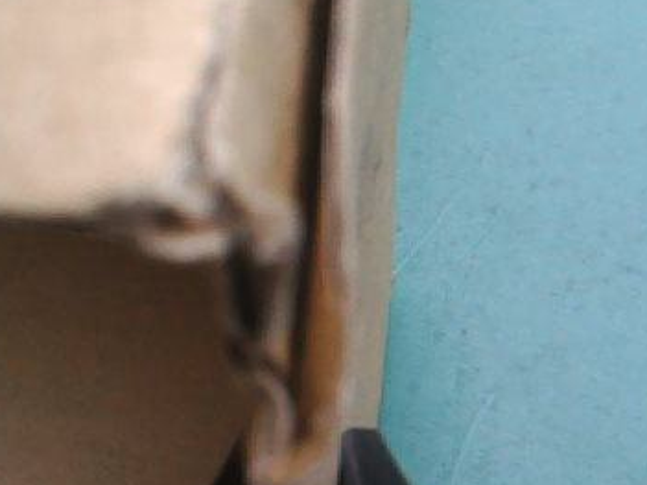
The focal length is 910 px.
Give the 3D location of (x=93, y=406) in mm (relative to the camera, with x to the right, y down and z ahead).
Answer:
(-42, 30, 163)

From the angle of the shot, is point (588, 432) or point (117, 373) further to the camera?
point (588, 432)

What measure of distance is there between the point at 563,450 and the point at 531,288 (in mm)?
44

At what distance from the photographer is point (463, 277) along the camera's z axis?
0.25m

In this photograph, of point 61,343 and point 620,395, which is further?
point 620,395

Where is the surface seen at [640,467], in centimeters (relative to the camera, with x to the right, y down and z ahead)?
(7.9, 5.6, 23.0)

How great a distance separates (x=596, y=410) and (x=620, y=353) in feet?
0.06

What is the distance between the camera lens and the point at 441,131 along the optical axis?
267mm

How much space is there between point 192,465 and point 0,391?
3.8cm

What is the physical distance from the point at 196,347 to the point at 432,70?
14.3 cm

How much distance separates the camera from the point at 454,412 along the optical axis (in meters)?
0.24

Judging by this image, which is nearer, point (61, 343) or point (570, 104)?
point (61, 343)

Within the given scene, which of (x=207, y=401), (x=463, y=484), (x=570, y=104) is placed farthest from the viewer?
(x=570, y=104)

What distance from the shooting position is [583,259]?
250mm

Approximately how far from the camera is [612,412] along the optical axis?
23.5cm

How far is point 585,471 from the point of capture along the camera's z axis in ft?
0.76

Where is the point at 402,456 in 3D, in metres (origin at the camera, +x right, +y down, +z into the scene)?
(0.020, 0.055, 0.235)

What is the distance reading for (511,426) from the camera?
23.6 cm

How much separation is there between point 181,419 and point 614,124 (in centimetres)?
16.3

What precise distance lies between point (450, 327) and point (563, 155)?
0.06 metres

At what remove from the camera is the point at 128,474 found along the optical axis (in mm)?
161

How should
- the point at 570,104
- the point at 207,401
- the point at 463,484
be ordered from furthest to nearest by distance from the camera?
the point at 570,104
the point at 463,484
the point at 207,401

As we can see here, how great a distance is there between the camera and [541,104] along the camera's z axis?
26.8 cm
